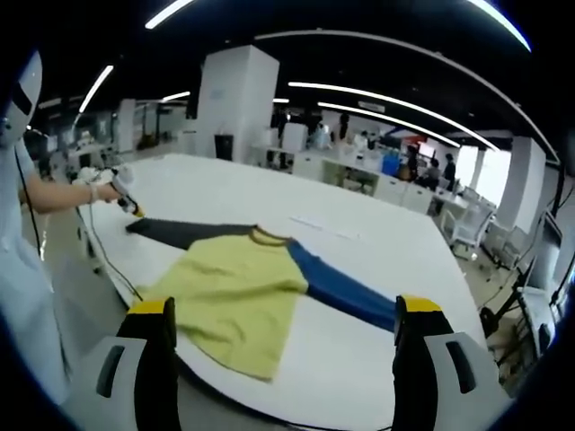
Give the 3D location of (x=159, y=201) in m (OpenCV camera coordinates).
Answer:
(-0.521, -0.059, 0.675)

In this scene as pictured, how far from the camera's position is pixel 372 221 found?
0.78 metres

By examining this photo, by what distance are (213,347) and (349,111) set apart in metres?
7.18

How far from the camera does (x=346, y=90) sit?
13.604ft

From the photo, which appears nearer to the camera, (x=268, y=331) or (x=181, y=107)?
(x=268, y=331)

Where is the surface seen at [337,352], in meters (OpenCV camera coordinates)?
(0.092, 0.236, 0.257)

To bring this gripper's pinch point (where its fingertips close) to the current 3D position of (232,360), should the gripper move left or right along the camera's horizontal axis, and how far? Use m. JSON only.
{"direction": "left", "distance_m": 0.091}

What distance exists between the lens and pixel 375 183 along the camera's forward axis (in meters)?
2.36

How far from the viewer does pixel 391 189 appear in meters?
2.14

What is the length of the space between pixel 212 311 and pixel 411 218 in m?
1.03

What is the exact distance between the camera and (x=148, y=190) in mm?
761

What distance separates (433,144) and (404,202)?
17.556ft

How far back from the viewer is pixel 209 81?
101.20 inches

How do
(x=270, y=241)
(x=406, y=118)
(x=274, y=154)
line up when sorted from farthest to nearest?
1. (x=406, y=118)
2. (x=274, y=154)
3. (x=270, y=241)

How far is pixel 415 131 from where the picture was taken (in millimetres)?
5140

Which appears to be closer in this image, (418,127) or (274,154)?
(274,154)

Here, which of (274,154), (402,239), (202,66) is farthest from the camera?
(274,154)

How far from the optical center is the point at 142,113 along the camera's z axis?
416.6 cm

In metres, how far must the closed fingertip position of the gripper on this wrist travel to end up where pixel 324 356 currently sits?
0.23

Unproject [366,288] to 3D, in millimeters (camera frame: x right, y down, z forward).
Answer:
(197, 175, 403)

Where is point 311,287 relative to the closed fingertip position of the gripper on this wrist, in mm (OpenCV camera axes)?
(47, 99, 257)

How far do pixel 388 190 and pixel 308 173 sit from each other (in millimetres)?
1111

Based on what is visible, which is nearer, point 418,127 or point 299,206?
point 299,206

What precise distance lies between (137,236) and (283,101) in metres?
6.83

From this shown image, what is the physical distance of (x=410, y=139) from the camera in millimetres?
5280

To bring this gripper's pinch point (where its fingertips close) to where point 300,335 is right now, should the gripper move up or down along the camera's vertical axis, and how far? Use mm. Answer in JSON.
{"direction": "down", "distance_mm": 156}

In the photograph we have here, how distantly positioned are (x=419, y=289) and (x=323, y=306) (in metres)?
0.30
